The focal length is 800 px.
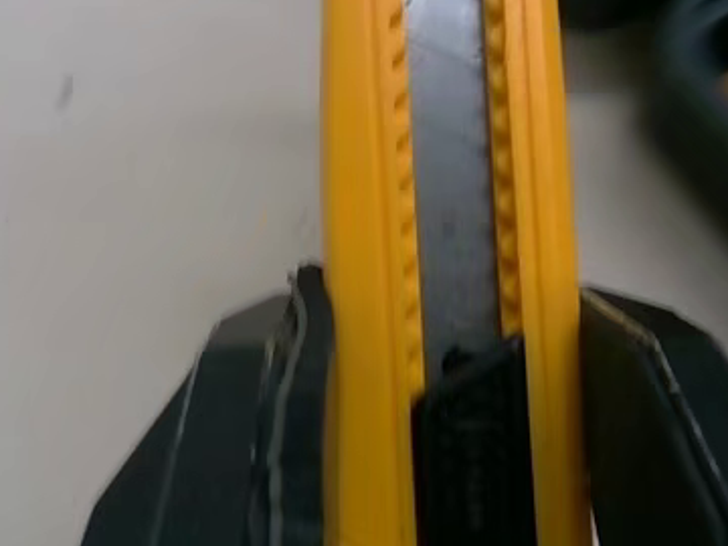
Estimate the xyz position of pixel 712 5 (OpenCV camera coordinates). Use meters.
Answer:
(0.064, -0.049, 0.147)

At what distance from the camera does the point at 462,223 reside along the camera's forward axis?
95 mm

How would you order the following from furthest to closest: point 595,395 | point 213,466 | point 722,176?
point 722,176
point 595,395
point 213,466

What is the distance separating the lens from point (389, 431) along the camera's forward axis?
88mm

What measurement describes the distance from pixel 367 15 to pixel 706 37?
0.079 m

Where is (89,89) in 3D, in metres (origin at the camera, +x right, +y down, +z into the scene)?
(-0.056, -0.037, 0.168)

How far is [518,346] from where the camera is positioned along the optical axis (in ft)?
0.292

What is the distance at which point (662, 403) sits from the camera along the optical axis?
0.066 meters

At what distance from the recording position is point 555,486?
8.7cm

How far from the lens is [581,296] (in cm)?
9.2

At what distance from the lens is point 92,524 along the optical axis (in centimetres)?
6.2

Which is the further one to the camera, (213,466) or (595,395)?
(595,395)

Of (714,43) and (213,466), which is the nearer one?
(213,466)

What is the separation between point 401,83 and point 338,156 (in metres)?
0.012

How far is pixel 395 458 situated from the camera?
0.088 metres

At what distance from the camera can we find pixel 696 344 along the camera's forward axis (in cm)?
7.0

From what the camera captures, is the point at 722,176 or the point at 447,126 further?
the point at 722,176

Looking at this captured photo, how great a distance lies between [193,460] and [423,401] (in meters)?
0.033

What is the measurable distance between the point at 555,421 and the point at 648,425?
2.0 centimetres

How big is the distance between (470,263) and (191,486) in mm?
45

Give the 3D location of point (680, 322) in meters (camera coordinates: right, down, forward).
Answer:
(0.030, 0.005, 0.075)

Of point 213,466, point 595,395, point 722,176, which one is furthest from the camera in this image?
point 722,176

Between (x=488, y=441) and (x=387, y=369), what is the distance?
0.014 metres
